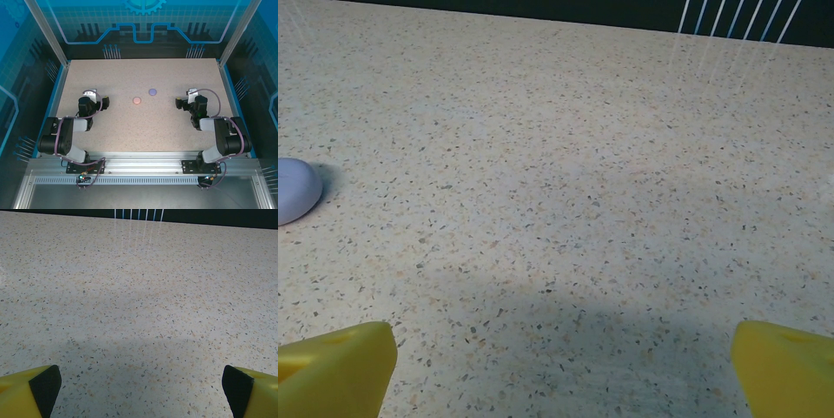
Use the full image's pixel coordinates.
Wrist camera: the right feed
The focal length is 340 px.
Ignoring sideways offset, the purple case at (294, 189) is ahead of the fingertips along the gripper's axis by 11.8 cm.
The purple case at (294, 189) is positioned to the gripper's left.
